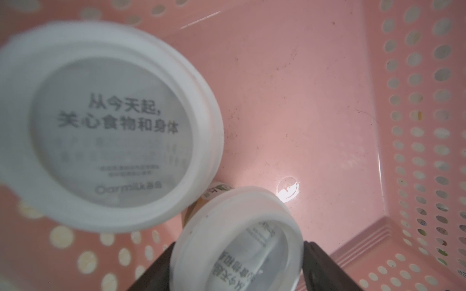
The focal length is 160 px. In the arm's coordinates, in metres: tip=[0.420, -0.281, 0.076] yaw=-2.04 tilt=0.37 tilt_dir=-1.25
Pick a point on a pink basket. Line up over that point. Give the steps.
Pink basket: at (348, 121)
Spot straight below the gripper: (238, 245)
Gap right in the picture ≈ 0.127 m
Gap up in the picture ≈ 0.063 m
Picture right, in the arm's axes = (cos(yaw), sin(yaw)) = (cos(-2.04), sin(-2.04)) = (-0.452, -0.892)
Picture up, in the arm's axes = (-sin(yaw), cos(yaw)) = (0.892, -0.452)
Move = gap right × picture right + gap up × picture up = 0.127 × (-0.452, -0.892) + 0.063 × (0.892, -0.452) = (-0.001, -0.142) m
New position = tip + move = (0.420, -0.281) + (-0.001, -0.142) = (0.419, -0.423) m
Distance to move = √((-0.001)² + (-0.142)²) = 0.142 m
Lined up to begin with (within 0.02 m)? 0.142 ≥ 0.02, so no
